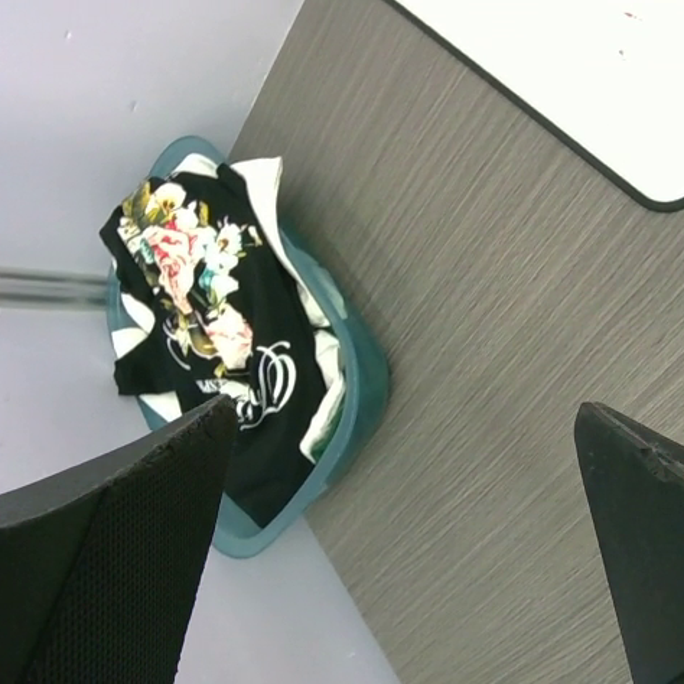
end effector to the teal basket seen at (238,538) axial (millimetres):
91
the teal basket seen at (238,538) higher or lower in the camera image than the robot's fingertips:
lower
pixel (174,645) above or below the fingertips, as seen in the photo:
below
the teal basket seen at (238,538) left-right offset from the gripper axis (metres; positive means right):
-0.15
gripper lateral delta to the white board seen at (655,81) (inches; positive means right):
+6
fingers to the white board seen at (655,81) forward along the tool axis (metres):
0.25
